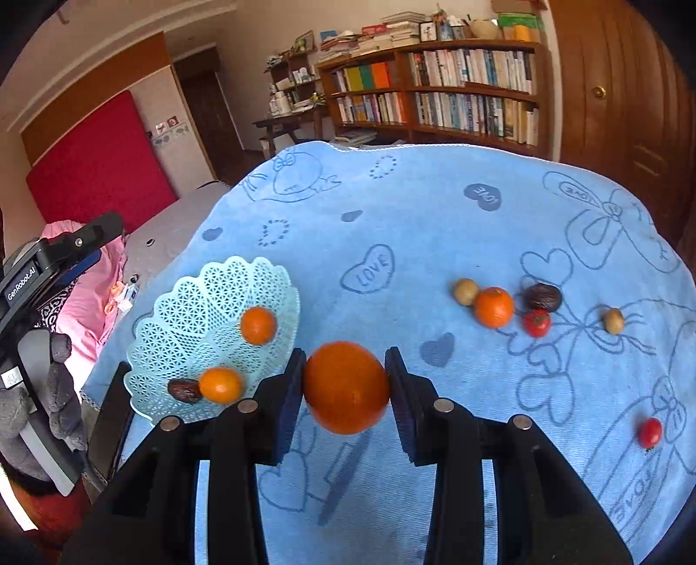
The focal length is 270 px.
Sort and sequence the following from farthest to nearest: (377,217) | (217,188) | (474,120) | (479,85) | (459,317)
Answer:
1. (217,188)
2. (474,120)
3. (479,85)
4. (377,217)
5. (459,317)

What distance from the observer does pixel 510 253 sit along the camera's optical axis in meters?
0.28

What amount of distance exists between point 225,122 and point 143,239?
436.5 centimetres

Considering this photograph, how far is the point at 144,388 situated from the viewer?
0.682ft

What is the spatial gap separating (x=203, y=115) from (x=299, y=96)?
3.64m

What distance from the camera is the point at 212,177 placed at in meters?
3.21

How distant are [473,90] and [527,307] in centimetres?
129.5

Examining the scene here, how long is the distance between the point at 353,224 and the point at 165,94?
384.7 cm

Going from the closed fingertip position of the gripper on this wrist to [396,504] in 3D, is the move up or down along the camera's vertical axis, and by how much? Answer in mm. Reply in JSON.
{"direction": "down", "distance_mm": 119}

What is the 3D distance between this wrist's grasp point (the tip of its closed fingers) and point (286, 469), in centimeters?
12.9

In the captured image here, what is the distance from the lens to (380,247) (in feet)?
1.10

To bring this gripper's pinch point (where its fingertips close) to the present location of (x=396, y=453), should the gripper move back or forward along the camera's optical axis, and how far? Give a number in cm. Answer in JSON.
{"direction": "forward", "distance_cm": 4.2}

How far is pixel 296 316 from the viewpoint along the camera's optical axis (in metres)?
0.23

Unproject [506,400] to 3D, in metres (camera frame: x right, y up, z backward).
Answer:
(0.132, -0.094, -0.176)

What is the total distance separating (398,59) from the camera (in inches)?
42.97

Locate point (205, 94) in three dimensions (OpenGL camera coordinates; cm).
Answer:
(-291.0, 401.1, -394.2)

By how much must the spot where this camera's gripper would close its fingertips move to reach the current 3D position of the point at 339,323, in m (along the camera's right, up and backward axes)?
(-0.007, -0.001, -0.143)

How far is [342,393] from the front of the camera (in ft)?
0.31

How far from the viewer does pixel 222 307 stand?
31.7 centimetres

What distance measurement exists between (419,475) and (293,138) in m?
3.44

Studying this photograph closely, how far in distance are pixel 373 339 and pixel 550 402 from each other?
0.18 metres

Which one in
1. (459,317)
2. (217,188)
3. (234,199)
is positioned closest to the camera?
(459,317)

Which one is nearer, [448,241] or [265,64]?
[448,241]

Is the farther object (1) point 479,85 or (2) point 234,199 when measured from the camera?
(1) point 479,85

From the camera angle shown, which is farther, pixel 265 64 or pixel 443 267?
pixel 265 64

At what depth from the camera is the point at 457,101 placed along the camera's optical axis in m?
1.09

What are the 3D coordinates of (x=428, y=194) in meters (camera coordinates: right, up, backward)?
(0.132, 0.147, -0.397)
